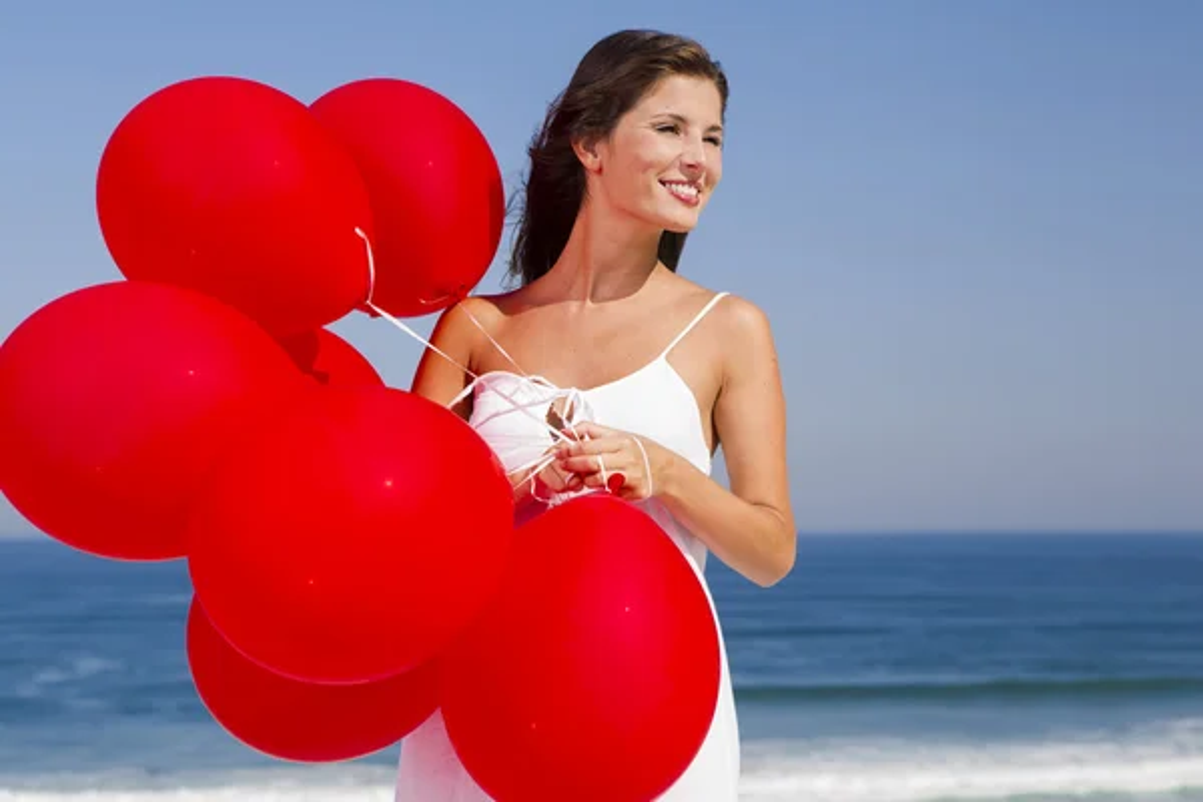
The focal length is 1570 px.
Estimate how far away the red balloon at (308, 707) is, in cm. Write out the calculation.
Edge pixels: (186, 642), (434, 712)
Real size ≈ 38.0 cm
Apparent size = sqrt((434 - 186)^2 + (712 - 642)^2) = 258 px
Distance from the camera = focal length * real size / apparent size = 1570 * 38.0 / 258 = 231.2 cm
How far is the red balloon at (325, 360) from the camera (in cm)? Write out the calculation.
Edge pixels: (294, 334), (380, 385)
Real size ≈ 17.0 cm
Apparent size = sqrt((380 - 294)^2 + (385 - 334)^2) = 100 px
Distance from the camera = focal length * real size / apparent size = 1570 * 17.0 / 100 = 266.9 cm
